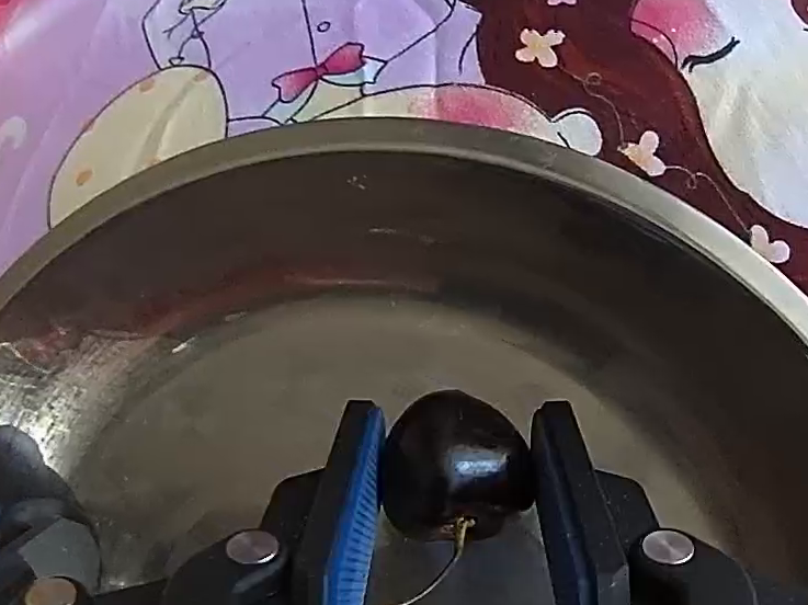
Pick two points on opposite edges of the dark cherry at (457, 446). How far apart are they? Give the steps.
True span ≈ 2.4 cm
Opposite edges: (457, 390), (457, 521)
Span in pixels = 521 - 390 = 131 px
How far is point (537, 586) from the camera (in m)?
0.129
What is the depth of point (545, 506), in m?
0.101
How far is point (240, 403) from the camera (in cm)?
15.1
